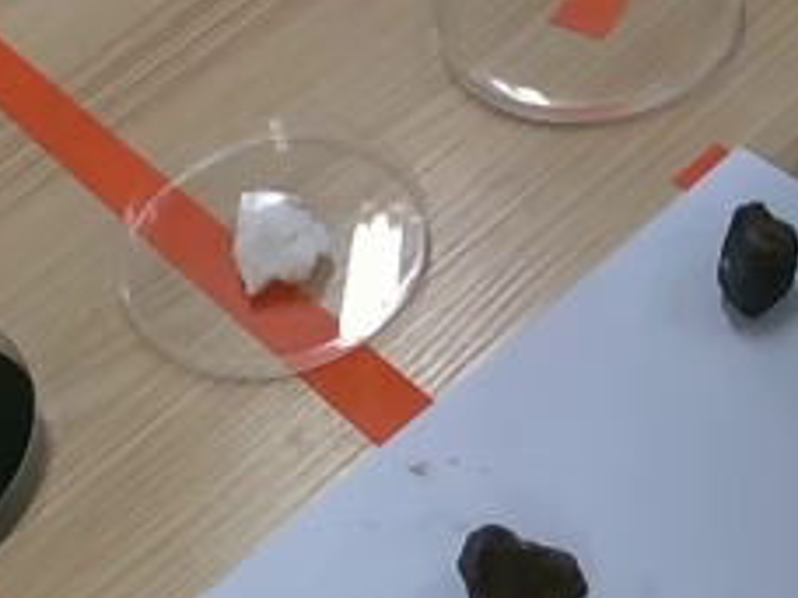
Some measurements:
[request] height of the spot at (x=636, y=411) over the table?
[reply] 0 mm
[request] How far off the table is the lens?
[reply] 311 mm
